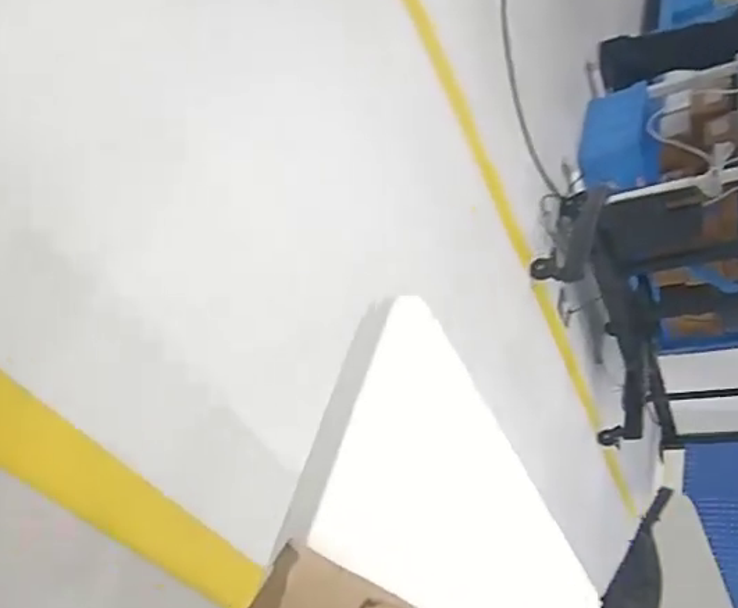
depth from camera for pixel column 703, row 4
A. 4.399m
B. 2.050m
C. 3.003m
A.

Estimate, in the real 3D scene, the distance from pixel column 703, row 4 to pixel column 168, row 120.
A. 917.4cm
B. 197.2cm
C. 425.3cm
C.

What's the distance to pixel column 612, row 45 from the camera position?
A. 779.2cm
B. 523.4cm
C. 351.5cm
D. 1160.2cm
C.

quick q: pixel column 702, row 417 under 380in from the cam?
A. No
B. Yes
B.

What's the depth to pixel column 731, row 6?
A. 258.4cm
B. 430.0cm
B.

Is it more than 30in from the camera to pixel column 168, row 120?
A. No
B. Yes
B.

